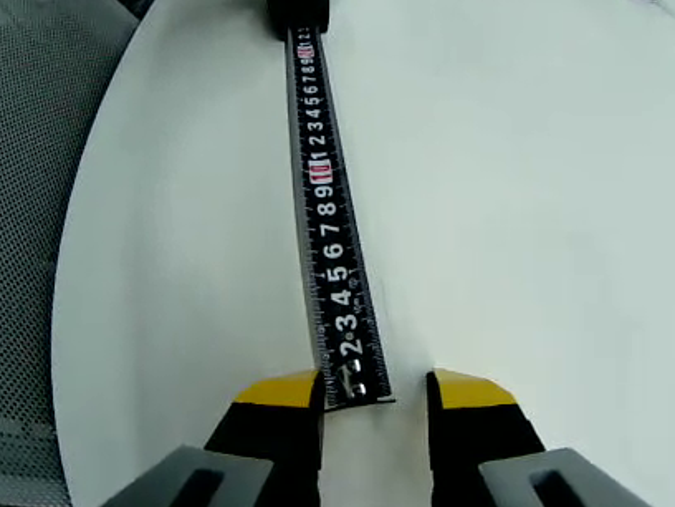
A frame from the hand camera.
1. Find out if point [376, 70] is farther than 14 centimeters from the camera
yep
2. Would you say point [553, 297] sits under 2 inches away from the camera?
nope
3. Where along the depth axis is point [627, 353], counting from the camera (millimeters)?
Its depth is about 118 millimeters.
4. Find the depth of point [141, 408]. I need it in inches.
I'd say 5.4 inches.
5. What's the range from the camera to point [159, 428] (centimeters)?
Approximately 13.3 centimeters.
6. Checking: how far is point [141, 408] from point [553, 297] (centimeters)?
Roughly 19.6 centimeters.
